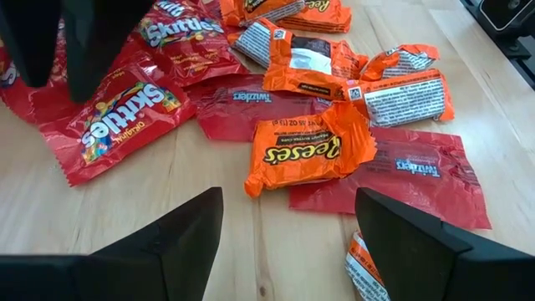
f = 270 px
depth of the red candy packet at <419, 171> (centimeters) ... 15.8
finger alignment to the orange packet at <311, 147> (centimeters) ... 1.3 right / 0.5 up
the red candy packet at <419, 171> L-R distance from jaws (centimeters) ... 7.7 right
the orange packet at <311, 147> depth (from camera) (centimeters) ... 15.5
